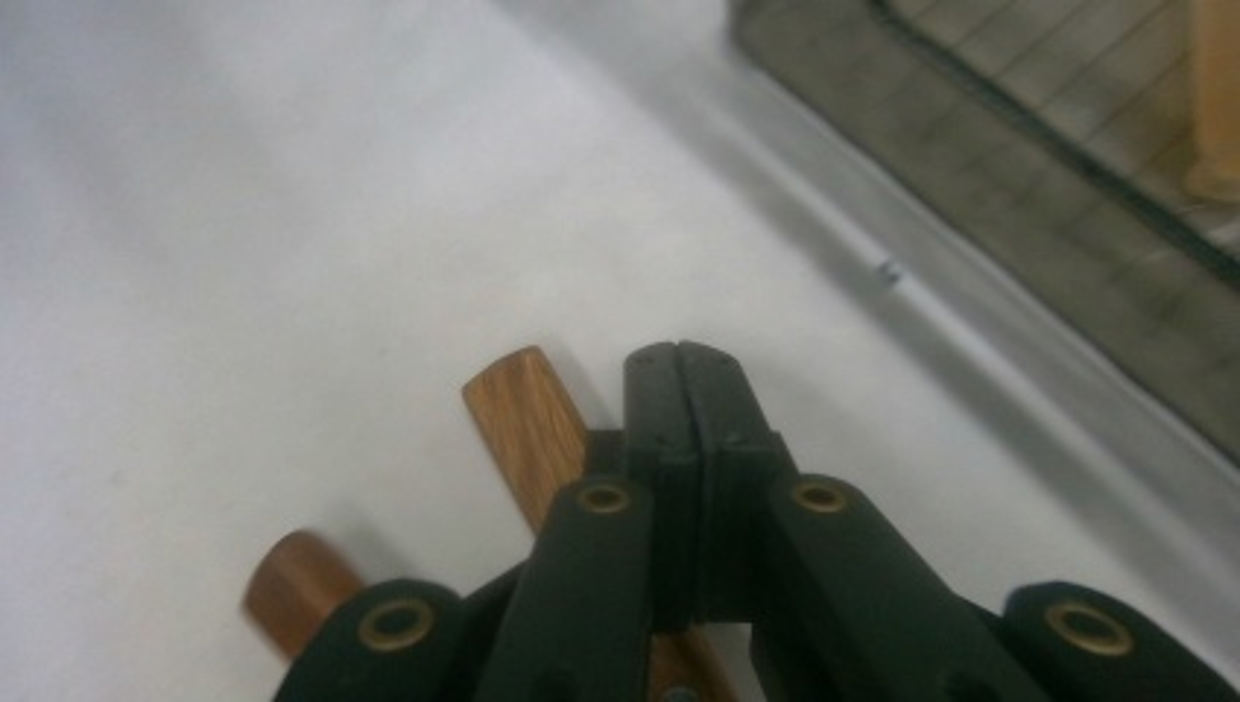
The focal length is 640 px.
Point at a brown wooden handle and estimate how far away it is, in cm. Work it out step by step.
Position in the image: (302, 583)
Opposite edges: (260, 625), (335, 550)
Size in the image = sqrt((335 - 260)^2 + (625 - 550)^2) = 106 px
True size: about 1.7 cm
Distance from the camera = focal length * true size / size in the image = 640 * 1.7 / 106 = 10.3 cm
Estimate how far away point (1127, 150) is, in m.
0.118
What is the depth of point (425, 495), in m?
0.115
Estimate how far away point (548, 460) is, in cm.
9.2
